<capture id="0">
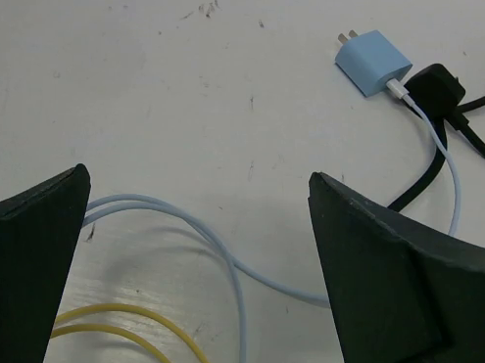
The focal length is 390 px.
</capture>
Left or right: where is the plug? Right.
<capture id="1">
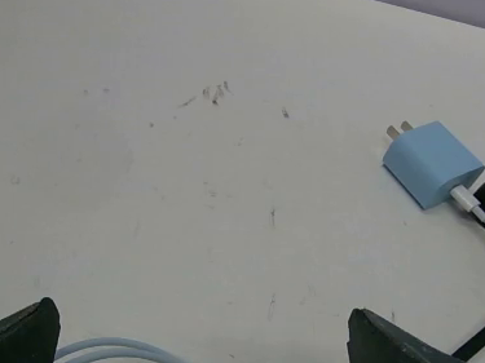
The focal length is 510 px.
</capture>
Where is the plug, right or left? Right.
